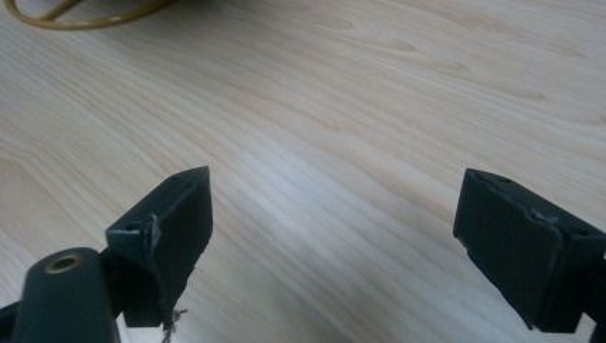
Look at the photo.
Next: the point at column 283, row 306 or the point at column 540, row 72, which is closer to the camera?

point at column 283, row 306

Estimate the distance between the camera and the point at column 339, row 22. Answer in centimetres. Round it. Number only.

24

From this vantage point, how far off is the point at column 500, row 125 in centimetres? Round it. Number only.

18

